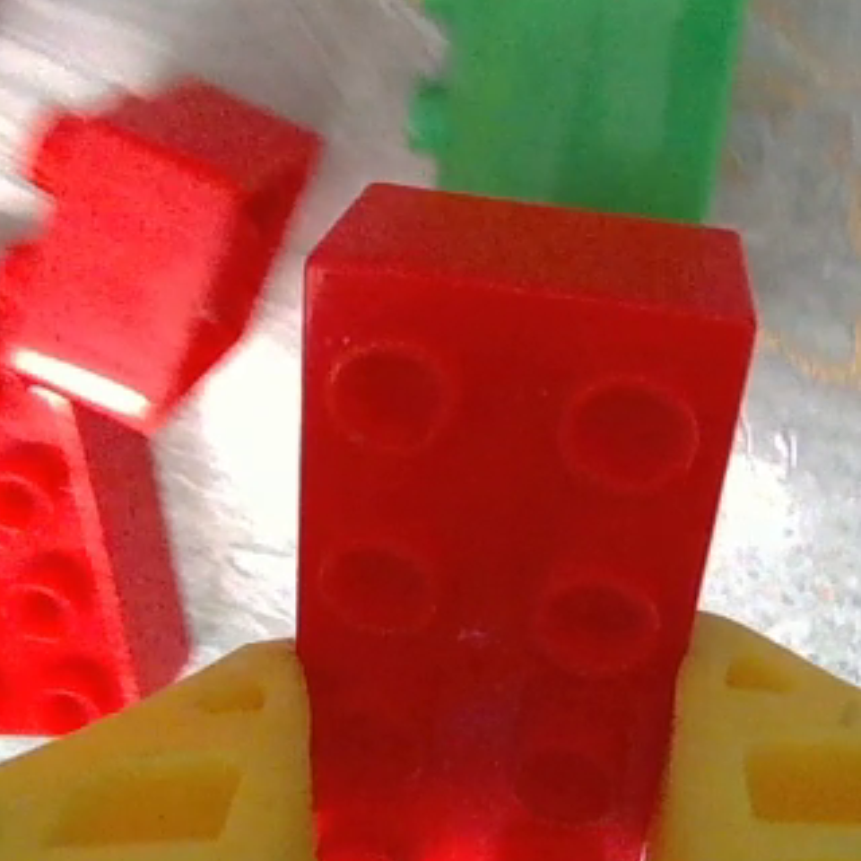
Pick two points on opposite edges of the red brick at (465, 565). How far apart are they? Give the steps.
Actual span ~ 3.0 cm
Endpoints: (300, 544), (697, 595)
Span in pixels = sqrt((697 - 300)**2 + (595 - 544)**2) = 400 px
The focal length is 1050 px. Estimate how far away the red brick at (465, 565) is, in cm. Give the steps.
Distance = focal length * actual span / span in pixels = 1050 * 3.0 / 400 = 7.9 cm
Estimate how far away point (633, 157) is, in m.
0.101
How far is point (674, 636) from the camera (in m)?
0.080
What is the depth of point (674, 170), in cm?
10.0
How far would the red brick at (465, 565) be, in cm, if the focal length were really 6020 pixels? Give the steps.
Distance = focal length * actual span / span in pixels = 6020 * 3.0 / 400 = 45.1 cm
